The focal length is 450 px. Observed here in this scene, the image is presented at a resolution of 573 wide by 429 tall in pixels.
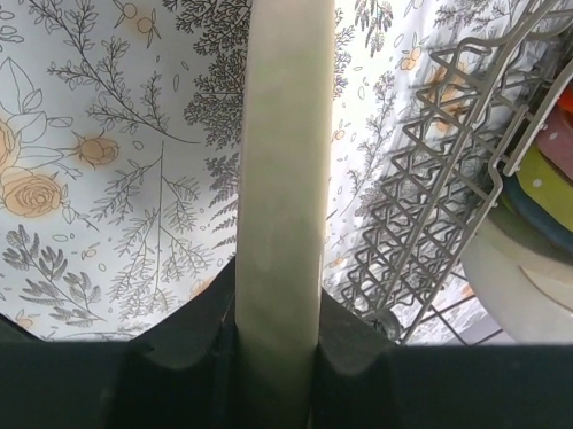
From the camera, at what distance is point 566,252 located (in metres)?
0.38

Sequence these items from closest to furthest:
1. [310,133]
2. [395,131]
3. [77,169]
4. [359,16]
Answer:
[310,133] → [77,169] → [359,16] → [395,131]

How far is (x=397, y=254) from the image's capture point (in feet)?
1.61

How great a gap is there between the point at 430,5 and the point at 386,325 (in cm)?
24.9

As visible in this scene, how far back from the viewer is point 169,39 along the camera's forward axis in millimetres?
203

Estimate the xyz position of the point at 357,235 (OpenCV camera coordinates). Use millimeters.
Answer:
(66, 20, 423)

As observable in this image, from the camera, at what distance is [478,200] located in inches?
19.71

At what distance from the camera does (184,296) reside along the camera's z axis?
34.6 centimetres

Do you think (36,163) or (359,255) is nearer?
(36,163)

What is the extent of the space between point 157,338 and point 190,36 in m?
0.17

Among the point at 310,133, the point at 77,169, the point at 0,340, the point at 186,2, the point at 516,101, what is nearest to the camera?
the point at 310,133

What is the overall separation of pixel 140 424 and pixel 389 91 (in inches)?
11.74

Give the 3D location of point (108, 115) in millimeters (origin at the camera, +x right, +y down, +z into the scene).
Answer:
(-85, -48, 212)

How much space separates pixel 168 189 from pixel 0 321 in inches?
5.16

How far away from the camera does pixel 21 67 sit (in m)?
0.18

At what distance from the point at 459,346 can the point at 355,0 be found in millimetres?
245

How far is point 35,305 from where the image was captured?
0.27 metres

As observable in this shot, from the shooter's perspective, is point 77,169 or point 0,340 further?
point 0,340

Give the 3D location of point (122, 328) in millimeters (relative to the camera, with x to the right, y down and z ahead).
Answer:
(-123, 85, 333)

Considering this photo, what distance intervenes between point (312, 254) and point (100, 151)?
17.7cm

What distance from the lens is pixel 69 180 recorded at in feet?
0.74

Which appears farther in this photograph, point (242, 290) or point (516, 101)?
point (516, 101)

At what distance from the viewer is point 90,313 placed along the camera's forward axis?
0.30 m
